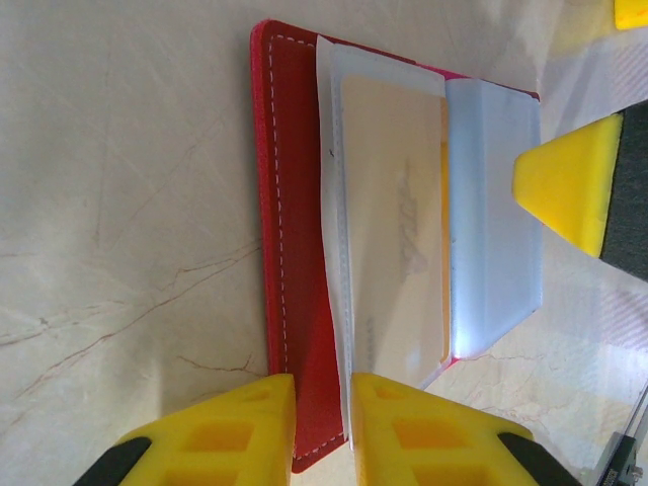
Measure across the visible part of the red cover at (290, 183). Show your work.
Physical span ≈ 10.3 cm
Edges: (280, 22), (310, 465)
Apparent span = √((310 − 280)² + (465 − 22)²) = 444 px
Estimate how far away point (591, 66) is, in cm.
25.7
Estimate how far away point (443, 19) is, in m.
0.13
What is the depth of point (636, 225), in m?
0.09
